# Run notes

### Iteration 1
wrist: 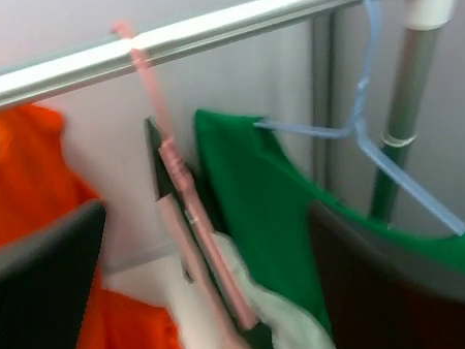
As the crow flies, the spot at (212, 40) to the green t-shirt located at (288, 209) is 21.6 centimetres.

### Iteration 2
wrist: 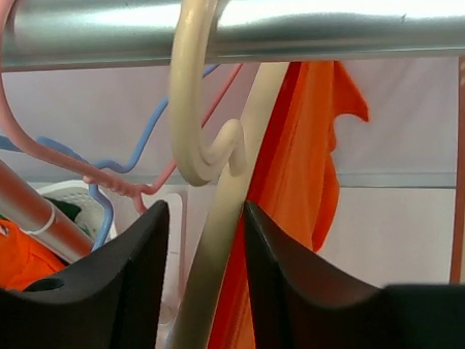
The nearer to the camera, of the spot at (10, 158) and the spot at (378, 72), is the spot at (378, 72).

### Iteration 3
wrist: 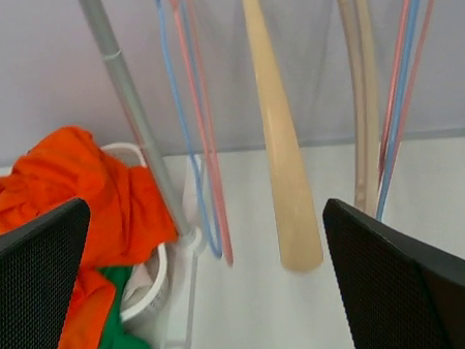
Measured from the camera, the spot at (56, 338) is 12.0 centimetres away.
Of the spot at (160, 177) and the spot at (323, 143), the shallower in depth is the spot at (160, 177).
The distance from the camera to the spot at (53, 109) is 78.5 centimetres.
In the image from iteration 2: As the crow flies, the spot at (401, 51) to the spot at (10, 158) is 68.6 centimetres.
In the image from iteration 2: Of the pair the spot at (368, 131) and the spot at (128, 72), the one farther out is the spot at (368, 131).
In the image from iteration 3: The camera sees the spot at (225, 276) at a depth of 63.2 centimetres.
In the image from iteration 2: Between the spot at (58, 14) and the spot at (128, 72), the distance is 38.6 centimetres.
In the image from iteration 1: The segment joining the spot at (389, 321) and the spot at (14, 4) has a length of 41.8 centimetres.
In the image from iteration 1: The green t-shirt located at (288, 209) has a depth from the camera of 37.4 centimetres.
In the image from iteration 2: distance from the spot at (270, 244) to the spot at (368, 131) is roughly 46.3 centimetres
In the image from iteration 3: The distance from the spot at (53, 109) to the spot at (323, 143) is 53.3 centimetres.
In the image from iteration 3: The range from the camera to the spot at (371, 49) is 60.9 centimetres.
